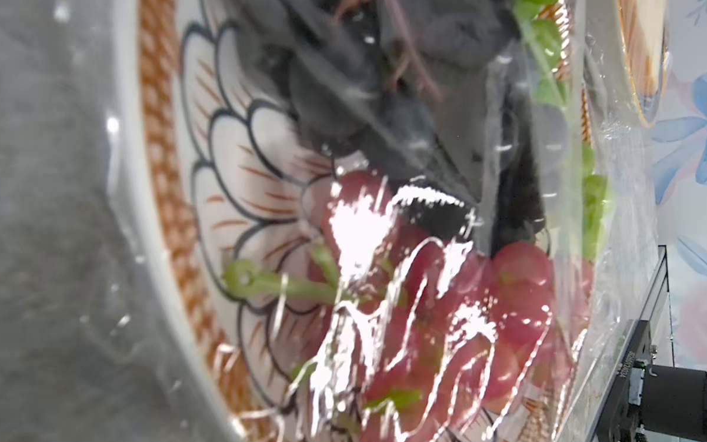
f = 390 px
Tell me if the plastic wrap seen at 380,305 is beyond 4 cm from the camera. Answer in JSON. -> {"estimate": true}
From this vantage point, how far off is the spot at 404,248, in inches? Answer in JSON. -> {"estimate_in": 3.9}
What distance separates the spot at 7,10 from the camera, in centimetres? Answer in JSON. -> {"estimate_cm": 7.7}
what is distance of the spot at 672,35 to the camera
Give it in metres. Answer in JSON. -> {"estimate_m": 0.535}
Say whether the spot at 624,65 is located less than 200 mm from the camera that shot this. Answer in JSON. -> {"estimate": false}
